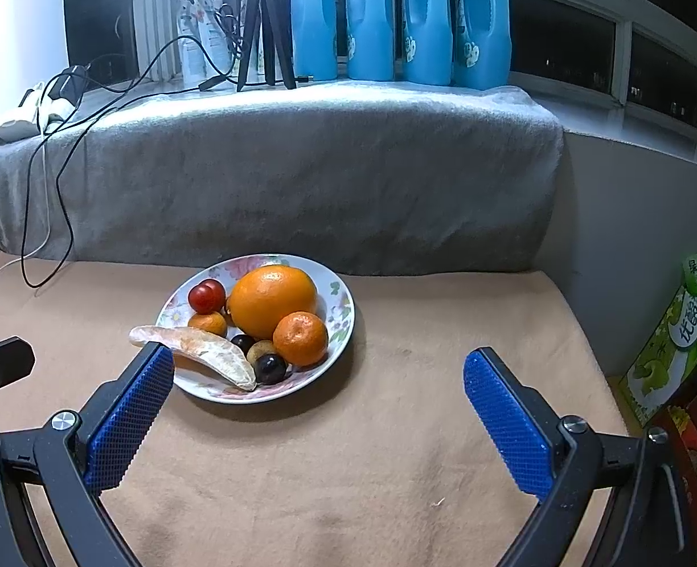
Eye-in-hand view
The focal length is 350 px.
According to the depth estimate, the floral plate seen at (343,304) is 31cm from the camera.
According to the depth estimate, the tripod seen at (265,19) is 35cm from the camera.
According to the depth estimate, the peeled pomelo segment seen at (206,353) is 25cm from the camera.
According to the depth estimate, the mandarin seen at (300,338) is 25cm from the camera.
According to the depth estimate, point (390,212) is 35cm from the camera.
